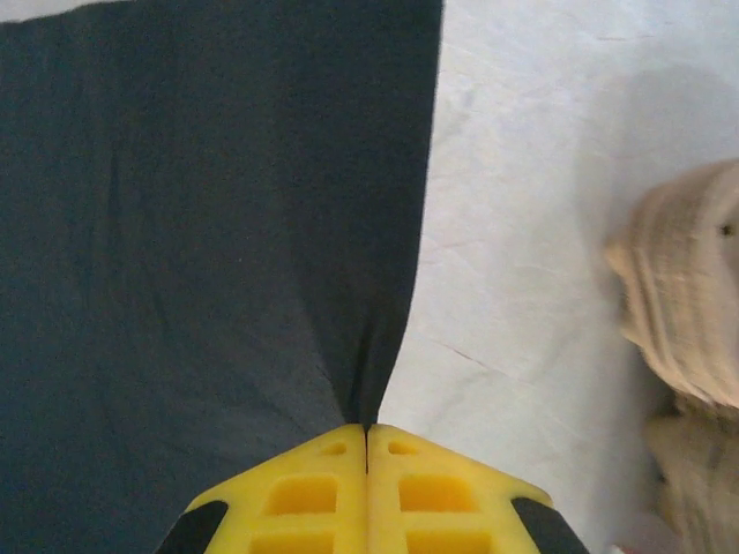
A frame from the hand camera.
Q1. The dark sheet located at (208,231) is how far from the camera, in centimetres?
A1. about 21.2 centimetres

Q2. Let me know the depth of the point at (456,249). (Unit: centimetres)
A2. about 24.0 centimetres

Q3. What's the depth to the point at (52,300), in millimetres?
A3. about 199 millimetres

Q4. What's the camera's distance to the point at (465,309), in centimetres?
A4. about 24.1 centimetres

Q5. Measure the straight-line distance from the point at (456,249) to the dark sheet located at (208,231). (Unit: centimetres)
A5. about 12.5 centimetres

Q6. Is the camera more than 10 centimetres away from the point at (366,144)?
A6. yes

